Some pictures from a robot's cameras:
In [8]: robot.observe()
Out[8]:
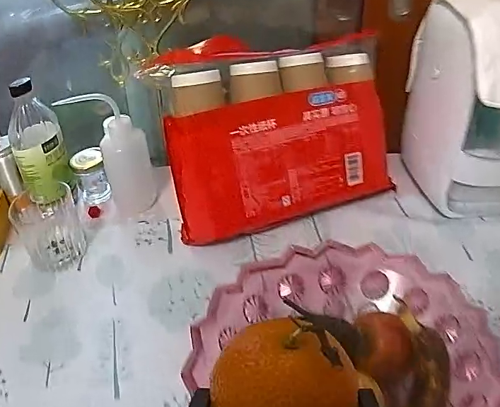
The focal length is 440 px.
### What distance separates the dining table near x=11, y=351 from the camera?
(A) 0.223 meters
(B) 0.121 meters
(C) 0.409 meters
(C) 0.409 meters

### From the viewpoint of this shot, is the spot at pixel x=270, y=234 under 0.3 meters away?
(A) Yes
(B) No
(B) No

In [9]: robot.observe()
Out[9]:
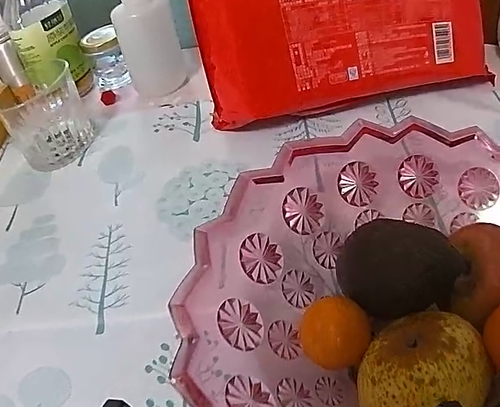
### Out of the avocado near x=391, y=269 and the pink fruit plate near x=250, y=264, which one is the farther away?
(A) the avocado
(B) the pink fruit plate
(B) the pink fruit plate

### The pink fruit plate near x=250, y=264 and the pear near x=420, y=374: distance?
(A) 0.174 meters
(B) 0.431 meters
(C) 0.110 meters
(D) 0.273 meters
(C) 0.110 meters

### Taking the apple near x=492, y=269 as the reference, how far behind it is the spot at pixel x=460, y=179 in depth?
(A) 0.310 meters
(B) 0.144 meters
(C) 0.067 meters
(C) 0.067 meters

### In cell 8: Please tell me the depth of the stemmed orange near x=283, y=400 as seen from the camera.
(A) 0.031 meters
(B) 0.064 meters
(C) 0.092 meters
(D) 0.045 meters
(C) 0.092 meters

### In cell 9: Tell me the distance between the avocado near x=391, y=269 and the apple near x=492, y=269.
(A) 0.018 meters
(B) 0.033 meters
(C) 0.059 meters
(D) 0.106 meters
(C) 0.059 meters

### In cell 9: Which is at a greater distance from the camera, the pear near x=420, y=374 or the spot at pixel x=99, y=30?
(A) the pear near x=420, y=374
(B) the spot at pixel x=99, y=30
(B) the spot at pixel x=99, y=30

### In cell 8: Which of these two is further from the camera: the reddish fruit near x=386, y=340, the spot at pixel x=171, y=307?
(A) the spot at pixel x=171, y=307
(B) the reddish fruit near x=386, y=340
(A) the spot at pixel x=171, y=307

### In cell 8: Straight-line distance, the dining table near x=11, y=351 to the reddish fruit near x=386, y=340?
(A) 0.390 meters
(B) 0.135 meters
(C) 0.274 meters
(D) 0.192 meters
(A) 0.390 meters

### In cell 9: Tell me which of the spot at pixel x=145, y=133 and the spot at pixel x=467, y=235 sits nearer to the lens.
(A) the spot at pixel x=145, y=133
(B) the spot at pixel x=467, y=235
(B) the spot at pixel x=467, y=235

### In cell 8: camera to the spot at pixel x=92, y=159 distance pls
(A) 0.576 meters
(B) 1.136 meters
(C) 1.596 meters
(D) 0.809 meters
(A) 0.576 meters

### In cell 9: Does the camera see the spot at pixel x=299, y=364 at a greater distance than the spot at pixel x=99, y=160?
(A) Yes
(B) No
(B) No

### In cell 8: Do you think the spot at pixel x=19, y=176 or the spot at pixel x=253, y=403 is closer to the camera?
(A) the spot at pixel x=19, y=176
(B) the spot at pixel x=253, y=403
(B) the spot at pixel x=253, y=403

